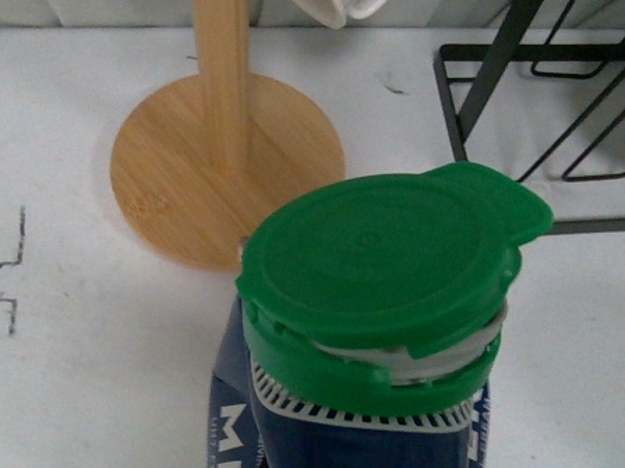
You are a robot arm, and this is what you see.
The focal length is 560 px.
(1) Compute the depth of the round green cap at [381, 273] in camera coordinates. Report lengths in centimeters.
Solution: 6.5 cm
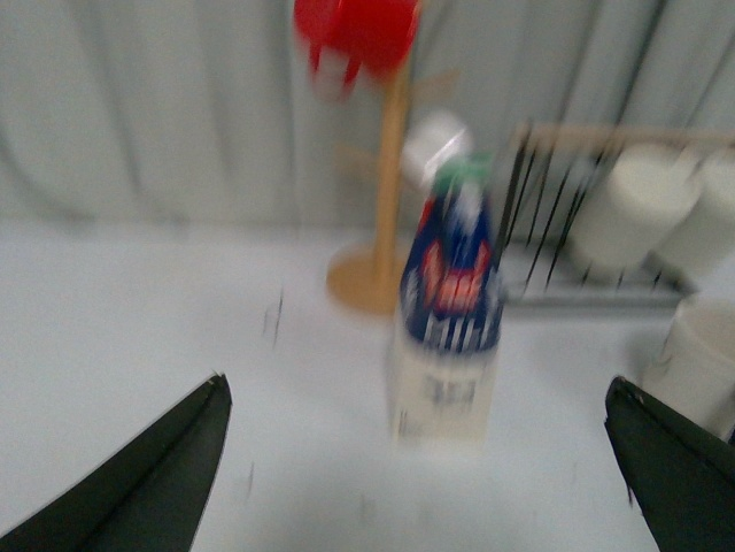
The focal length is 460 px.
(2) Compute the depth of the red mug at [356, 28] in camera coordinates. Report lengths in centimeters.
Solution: 31.5 cm
